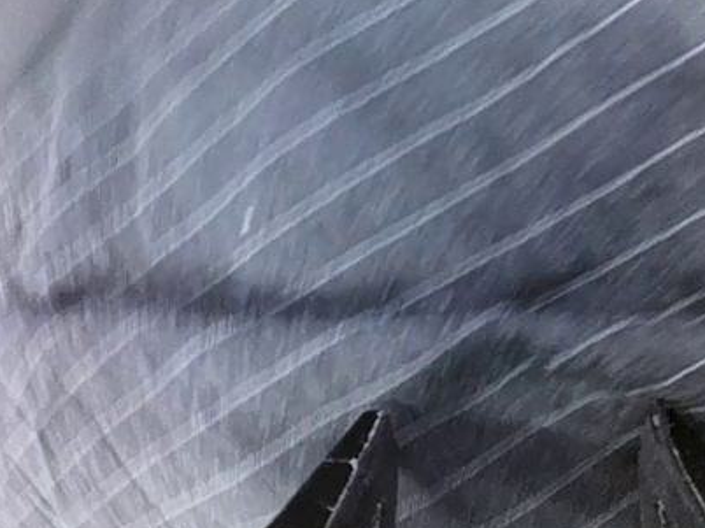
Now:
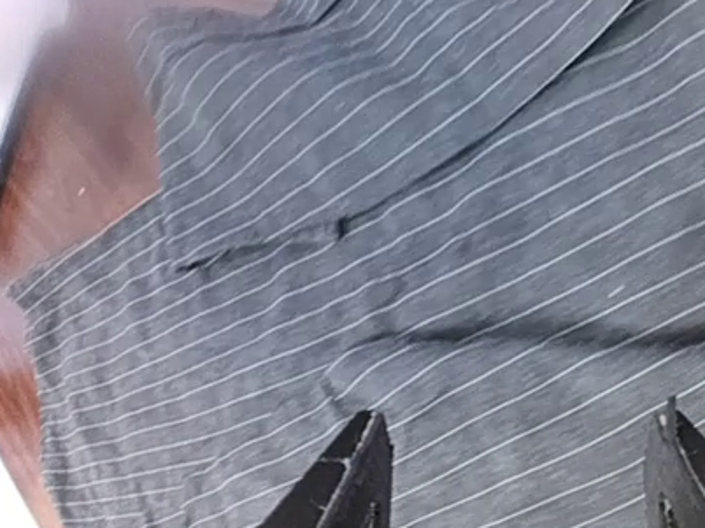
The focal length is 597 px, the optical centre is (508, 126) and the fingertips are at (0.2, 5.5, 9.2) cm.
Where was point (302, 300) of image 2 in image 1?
out of view
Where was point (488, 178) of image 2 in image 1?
[87, 65]
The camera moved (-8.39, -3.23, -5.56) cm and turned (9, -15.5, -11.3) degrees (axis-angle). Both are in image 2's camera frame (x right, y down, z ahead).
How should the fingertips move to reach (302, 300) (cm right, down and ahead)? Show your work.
In image 1: out of view, so can't triangulate
Depth by eye ≈ 23.7 cm
Right of the camera ≈ -8.8 cm
Down from the camera ≈ 7.5 cm
Offset = (right, down, depth) - fingertips = (-8.8, 7.5, 23.7) - (0.2, 5.5, 9.2) = (-9.0, 2.0, 14.5) cm
Would closing now pinch that exact spot? no
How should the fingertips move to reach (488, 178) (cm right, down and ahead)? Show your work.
In image 1: (87, 65)
Lens distortion: too large to triangulate
Depth by eye ≈ 21.7 cm
Right of the camera = (x - centre x) × depth / focal length = (488 - 508) × 21.7 / 597 = -0.7 cm
Down from the camera = (y - centre y) × depth / focal length = (178 - 126) × 21.7 / 597 = 1.9 cm
Offset = (right, down, depth) - fingertips = (-0.7, 1.9, 21.7) - (0.2, 5.5, 9.2) = (-0.9, -3.6, 12.5) cm
Would closing now pinch that exact spot? no
